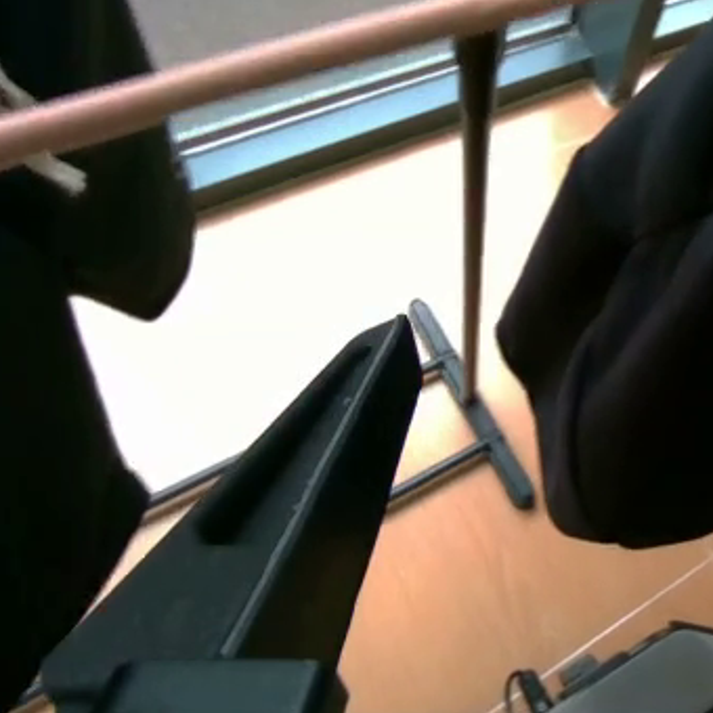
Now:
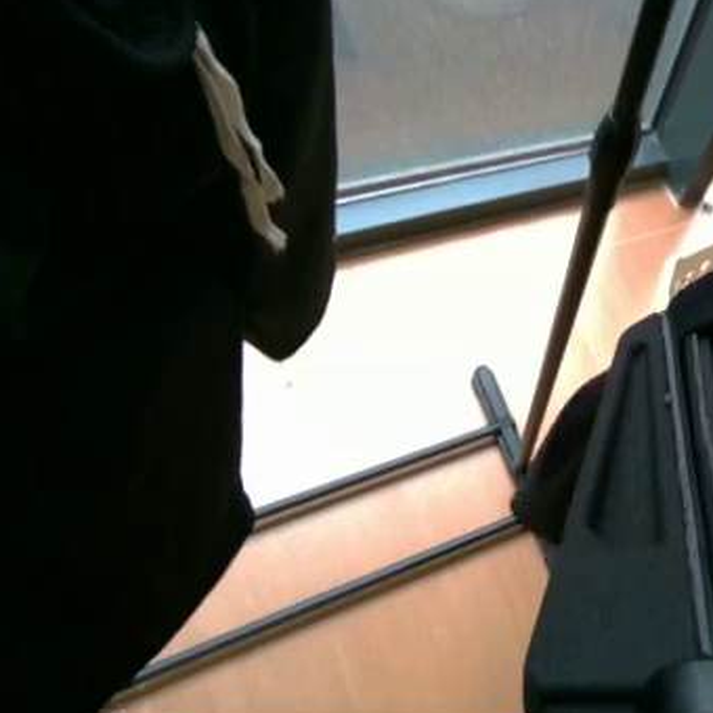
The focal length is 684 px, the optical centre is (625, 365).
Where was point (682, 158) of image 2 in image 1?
[606, 52]
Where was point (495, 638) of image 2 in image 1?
[464, 571]
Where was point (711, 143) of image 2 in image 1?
[634, 33]
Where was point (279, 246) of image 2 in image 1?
[77, 187]
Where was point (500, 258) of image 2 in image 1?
[423, 182]
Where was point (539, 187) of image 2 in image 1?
[455, 100]
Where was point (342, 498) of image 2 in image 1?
hidden
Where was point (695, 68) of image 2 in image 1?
out of view
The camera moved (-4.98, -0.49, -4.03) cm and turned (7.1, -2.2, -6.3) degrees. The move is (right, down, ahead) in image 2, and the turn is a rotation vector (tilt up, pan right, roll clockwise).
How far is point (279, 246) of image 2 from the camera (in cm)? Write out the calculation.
In image 1: (77, 187)
Lens distortion: too large to triangulate
Estimated depth ≈ 41.5 cm
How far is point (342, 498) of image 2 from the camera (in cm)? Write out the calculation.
In image 1: hidden, so can't triangulate
Estimated depth ≈ 109.9 cm
